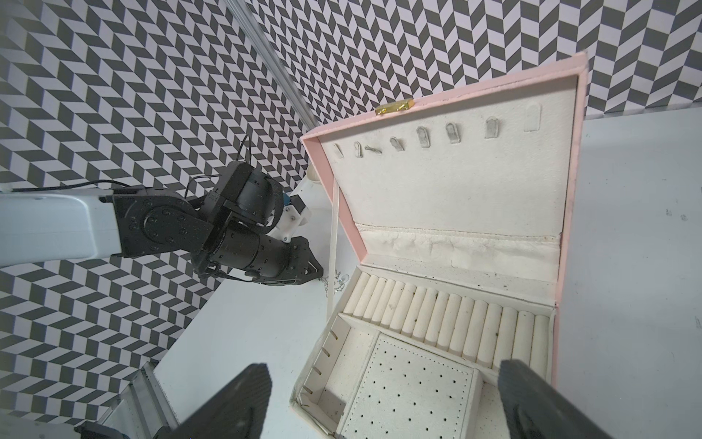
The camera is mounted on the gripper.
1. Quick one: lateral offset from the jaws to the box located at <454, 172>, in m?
right 0.074 metres
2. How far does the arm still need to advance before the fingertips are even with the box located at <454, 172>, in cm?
14.9 centimetres
